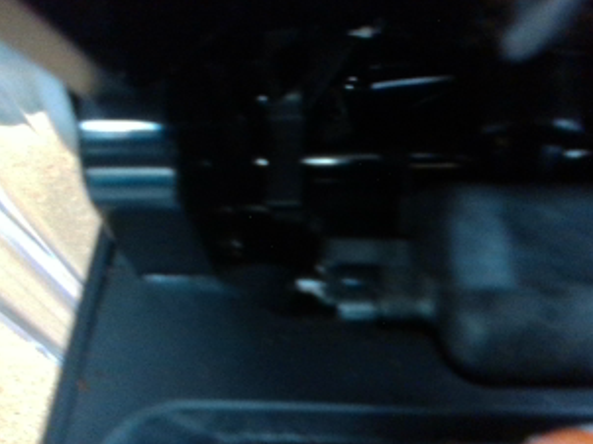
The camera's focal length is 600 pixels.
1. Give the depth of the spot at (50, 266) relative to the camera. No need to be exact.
The depth is 140 millimeters.
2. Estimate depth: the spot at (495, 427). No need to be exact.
It's about 72 millimeters away.
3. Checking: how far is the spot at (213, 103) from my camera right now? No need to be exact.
Approximately 73 millimeters.
